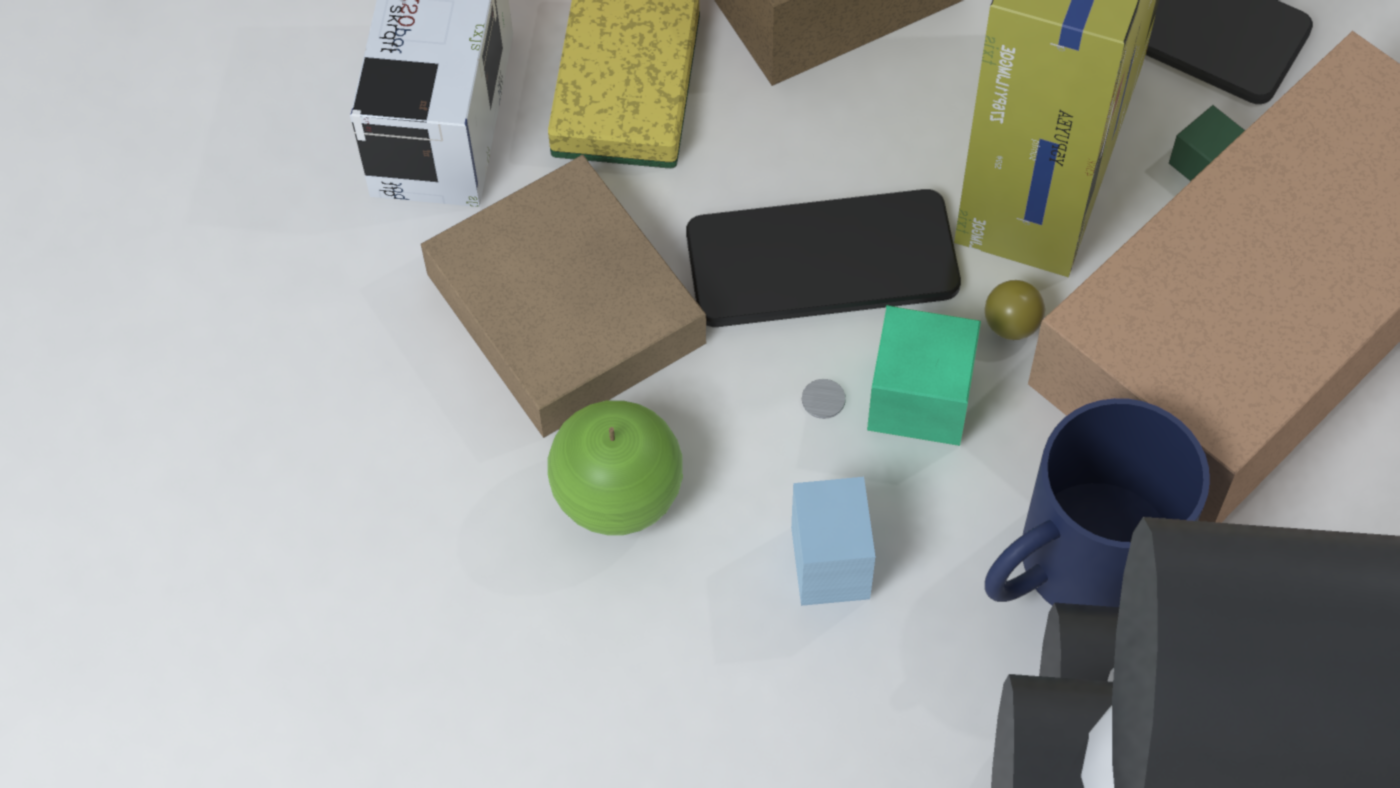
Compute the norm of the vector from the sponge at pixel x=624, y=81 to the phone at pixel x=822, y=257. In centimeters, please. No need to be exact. around 15 cm
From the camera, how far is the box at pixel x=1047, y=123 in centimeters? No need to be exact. around 117 cm
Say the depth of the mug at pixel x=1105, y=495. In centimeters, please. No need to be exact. around 122 cm
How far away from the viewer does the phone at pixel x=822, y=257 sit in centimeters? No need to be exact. around 128 cm
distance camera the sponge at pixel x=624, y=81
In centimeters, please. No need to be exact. around 132 cm
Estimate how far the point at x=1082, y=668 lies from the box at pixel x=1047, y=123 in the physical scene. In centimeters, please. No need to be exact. around 30 cm
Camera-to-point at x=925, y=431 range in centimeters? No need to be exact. around 123 cm
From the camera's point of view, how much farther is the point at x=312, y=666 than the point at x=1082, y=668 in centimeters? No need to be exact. around 17 cm
